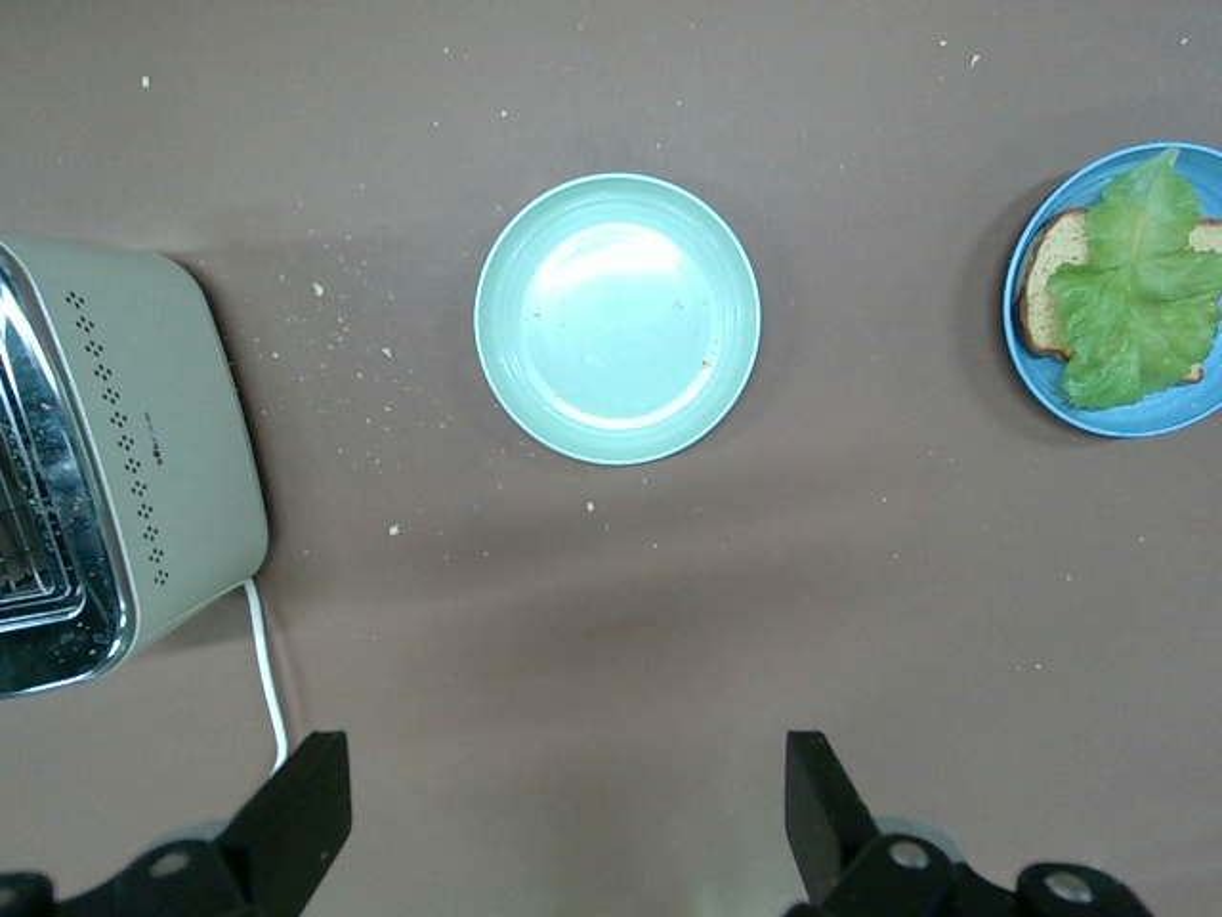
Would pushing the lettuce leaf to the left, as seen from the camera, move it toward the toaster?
yes
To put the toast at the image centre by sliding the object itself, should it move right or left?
left
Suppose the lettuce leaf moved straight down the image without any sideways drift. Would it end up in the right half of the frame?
yes
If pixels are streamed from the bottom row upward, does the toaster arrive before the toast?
yes
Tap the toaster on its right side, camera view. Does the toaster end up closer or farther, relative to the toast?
farther
